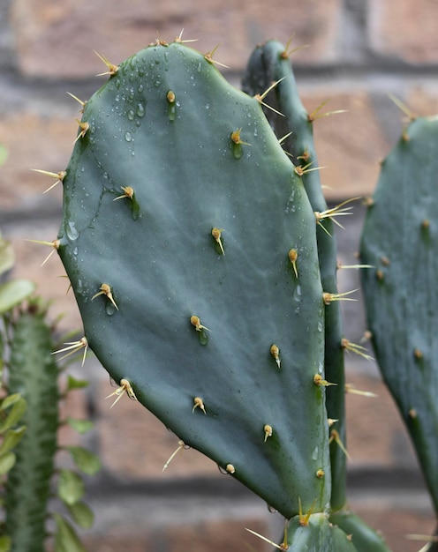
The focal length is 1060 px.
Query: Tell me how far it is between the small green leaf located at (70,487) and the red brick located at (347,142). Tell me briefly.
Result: Somewhere around 11.1in.
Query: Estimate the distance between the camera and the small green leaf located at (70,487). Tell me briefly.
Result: I'd estimate 21.0in.
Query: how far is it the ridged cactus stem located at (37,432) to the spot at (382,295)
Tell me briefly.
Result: Roughly 7.3in.
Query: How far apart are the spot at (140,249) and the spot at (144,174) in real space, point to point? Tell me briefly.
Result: approx 1.2in
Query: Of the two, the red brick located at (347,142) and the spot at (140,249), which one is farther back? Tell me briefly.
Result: The red brick located at (347,142) is deeper.
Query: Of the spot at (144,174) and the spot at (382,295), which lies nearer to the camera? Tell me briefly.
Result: That's the spot at (144,174).
